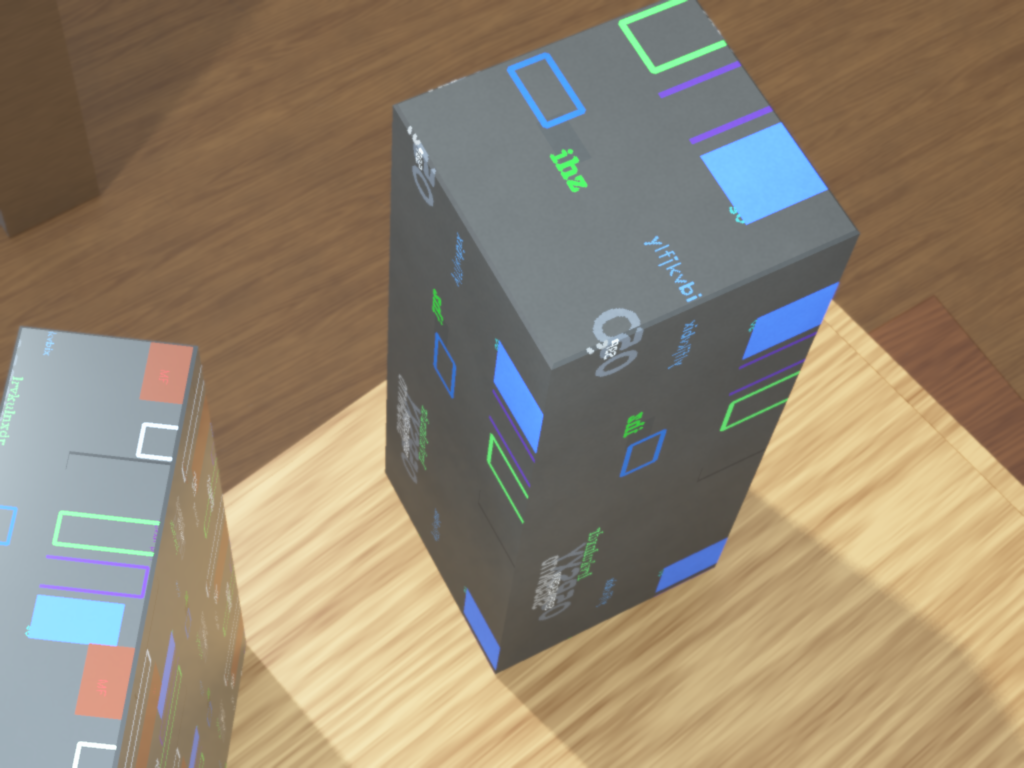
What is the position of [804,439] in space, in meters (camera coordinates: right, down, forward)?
(0.090, 0.017, 0.583)

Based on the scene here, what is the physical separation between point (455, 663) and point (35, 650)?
0.206m

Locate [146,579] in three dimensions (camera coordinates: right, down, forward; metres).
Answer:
(-0.069, 0.037, 0.359)

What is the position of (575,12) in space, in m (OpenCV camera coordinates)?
(0.076, -0.442, 2.265)

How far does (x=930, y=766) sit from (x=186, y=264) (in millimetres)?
1621

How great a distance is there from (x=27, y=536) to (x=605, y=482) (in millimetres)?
144

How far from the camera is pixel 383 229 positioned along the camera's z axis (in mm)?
2107

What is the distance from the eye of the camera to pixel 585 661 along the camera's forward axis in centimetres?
54.5

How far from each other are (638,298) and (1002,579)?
23.1cm

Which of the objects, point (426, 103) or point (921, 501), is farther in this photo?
point (921, 501)

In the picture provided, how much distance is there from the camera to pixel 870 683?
54.8 centimetres

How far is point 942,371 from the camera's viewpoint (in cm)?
125.8

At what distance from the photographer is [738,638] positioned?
1.809 feet

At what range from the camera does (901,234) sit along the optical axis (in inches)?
84.70

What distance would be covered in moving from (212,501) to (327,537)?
127 millimetres

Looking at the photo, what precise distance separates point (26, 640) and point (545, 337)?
0.115 metres

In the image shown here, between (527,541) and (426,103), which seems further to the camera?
(527,541)

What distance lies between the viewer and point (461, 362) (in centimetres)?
43.6

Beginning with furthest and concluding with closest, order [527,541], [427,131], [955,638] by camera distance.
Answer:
[955,638]
[527,541]
[427,131]

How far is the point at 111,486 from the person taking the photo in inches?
14.46

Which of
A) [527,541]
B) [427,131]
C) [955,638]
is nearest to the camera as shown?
[427,131]

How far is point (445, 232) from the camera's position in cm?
40.5

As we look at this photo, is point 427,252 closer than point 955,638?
Yes
